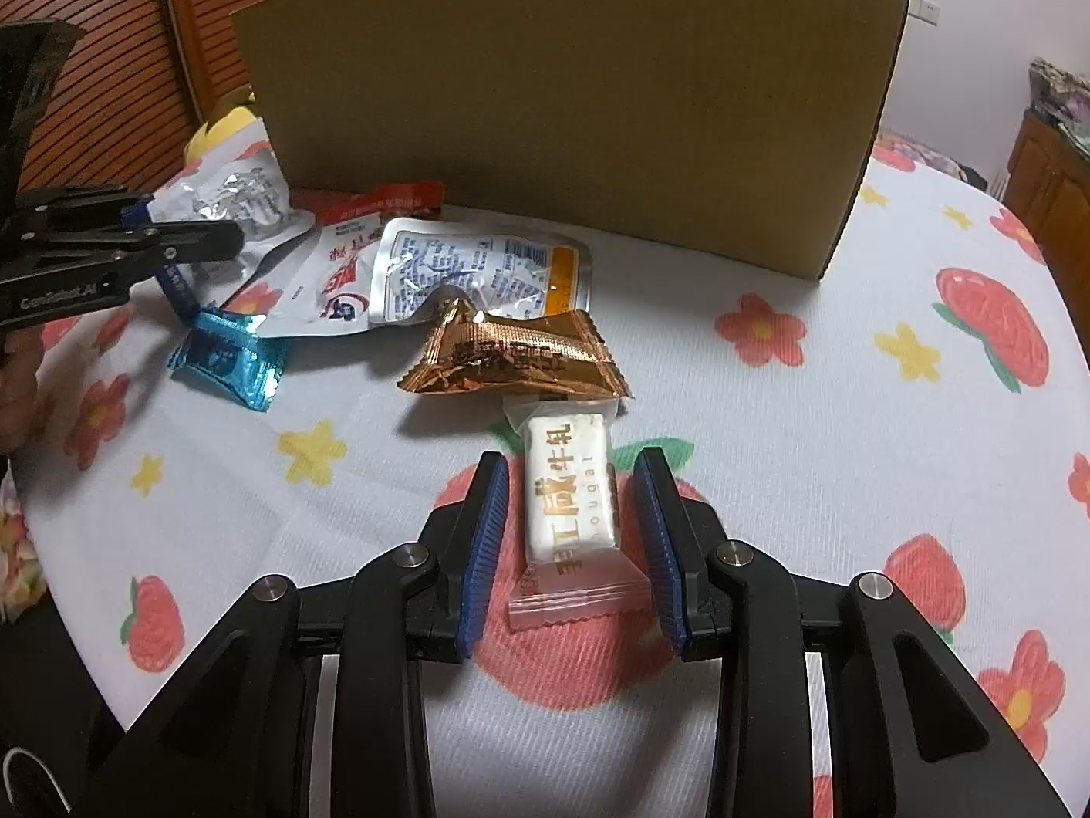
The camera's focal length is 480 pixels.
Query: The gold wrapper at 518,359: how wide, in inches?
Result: 0.8 in
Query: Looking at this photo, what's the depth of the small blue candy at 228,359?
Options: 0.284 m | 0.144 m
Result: 0.144 m
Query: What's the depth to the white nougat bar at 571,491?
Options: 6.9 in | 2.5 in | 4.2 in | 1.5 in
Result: 4.2 in
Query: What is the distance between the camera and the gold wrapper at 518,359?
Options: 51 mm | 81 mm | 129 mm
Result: 129 mm
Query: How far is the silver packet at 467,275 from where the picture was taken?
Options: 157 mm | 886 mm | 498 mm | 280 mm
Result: 157 mm
